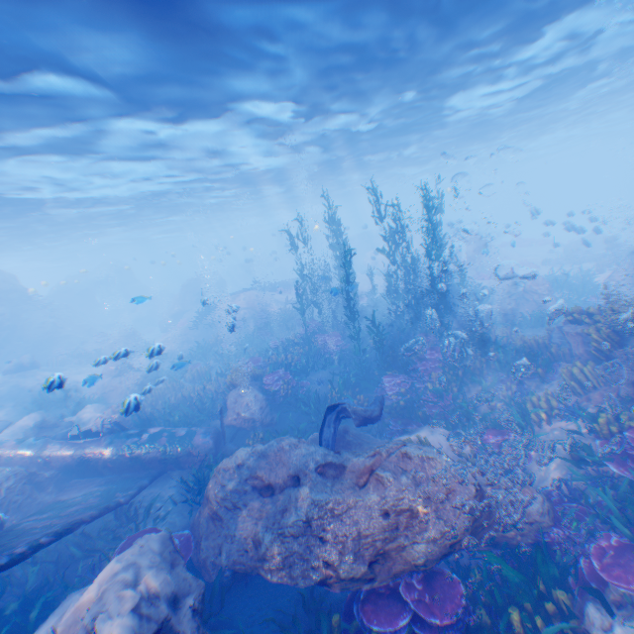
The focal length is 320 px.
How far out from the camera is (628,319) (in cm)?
791

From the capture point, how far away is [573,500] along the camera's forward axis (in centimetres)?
658

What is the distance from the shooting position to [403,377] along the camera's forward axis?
12820 mm

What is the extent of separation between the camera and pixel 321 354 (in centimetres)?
1549

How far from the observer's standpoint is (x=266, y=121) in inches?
634

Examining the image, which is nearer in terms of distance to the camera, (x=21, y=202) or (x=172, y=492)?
(x=172, y=492)

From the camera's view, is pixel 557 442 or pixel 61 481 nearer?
pixel 557 442

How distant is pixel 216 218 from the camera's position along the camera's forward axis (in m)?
45.0

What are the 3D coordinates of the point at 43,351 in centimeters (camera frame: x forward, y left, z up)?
(2709, 2341, -292)

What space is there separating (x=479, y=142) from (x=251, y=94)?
2805 cm

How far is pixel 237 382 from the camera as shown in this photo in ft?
43.5

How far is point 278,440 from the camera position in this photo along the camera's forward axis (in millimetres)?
7668

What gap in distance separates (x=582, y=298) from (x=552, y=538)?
17.0 m

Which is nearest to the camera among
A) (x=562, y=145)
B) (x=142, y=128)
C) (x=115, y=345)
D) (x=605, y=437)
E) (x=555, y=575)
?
(x=555, y=575)

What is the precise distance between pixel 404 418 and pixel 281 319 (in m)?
15.9

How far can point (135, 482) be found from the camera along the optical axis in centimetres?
951

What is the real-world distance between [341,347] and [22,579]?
12.3m

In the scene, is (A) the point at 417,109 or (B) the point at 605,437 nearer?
(B) the point at 605,437

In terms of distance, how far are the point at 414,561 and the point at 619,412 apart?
569 centimetres

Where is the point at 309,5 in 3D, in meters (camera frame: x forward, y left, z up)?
(8.97, 0.21, 8.81)

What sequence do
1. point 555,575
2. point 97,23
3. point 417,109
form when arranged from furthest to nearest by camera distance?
point 417,109 → point 97,23 → point 555,575

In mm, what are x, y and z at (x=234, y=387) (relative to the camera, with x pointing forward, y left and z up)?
(13422, 3502, -2999)

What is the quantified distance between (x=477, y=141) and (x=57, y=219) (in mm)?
39012
